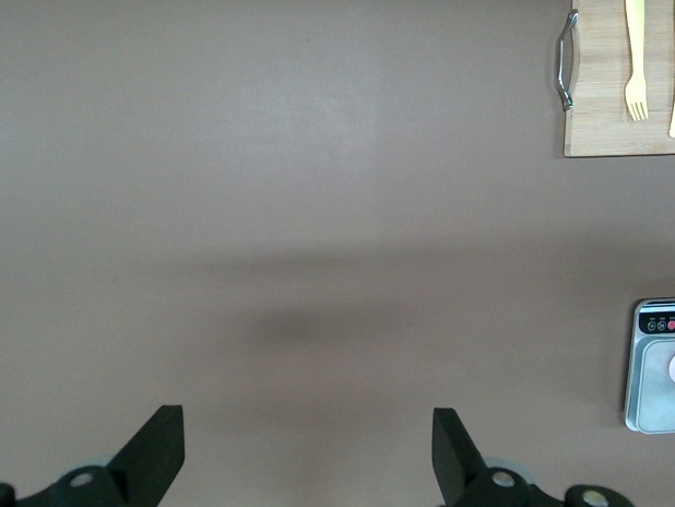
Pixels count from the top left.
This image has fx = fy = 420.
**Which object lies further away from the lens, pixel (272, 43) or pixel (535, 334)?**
pixel (535, 334)

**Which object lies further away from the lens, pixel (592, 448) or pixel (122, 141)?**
pixel (592, 448)

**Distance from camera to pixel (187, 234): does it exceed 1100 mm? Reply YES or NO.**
NO

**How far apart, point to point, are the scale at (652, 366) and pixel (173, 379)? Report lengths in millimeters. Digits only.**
678

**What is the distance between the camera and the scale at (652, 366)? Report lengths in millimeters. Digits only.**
591

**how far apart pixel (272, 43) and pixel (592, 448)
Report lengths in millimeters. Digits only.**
743

